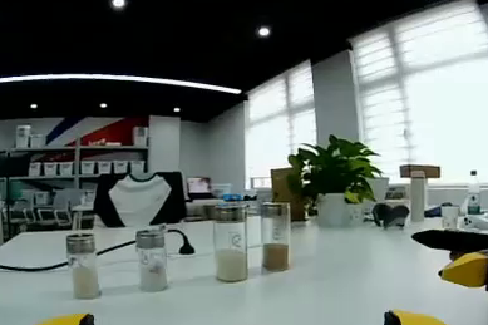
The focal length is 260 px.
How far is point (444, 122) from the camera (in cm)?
175.2
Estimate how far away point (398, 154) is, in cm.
221.0
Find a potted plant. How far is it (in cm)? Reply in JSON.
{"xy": [331, 175], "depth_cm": 97.9}
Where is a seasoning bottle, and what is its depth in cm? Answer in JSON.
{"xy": [228, 215], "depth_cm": 40.6}
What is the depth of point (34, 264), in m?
0.43
